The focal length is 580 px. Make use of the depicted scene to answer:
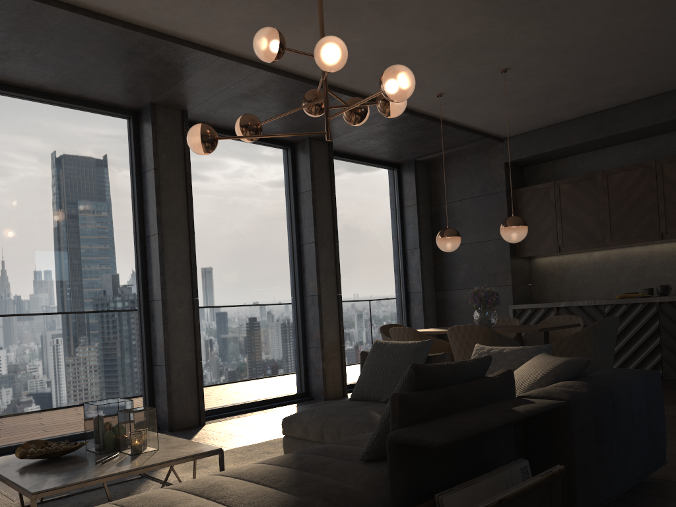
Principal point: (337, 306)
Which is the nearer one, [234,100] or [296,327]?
[234,100]

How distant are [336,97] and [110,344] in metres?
3.05

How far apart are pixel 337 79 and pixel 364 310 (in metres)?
3.19

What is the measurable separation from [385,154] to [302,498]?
6.24 m

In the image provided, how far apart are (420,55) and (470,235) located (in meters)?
3.35

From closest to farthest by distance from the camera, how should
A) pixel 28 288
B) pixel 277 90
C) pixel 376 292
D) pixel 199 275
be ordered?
pixel 28 288 < pixel 277 90 < pixel 199 275 < pixel 376 292

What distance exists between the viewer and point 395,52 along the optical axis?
4.70 meters

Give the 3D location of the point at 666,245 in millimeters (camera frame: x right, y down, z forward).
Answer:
(3660, -688, 6496)

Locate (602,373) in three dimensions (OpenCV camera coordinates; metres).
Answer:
(1.36, 0.34, 2.99)

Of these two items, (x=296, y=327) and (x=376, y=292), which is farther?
(x=376, y=292)

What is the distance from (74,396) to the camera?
5024 millimetres

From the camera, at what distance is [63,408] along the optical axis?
4.96 metres

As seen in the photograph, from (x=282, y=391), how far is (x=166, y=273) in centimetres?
199

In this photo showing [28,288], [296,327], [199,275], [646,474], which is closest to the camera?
[646,474]

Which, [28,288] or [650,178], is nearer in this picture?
[28,288]

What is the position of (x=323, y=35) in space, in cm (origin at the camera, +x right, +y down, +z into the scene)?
(-9, -168, 360)

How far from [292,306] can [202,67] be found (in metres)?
2.90

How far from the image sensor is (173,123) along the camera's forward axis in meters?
5.51

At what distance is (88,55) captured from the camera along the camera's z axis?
14.2 feet

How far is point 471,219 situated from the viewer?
774cm

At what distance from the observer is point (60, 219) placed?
197 inches

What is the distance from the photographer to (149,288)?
5.46 meters

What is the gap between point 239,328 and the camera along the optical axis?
623 cm
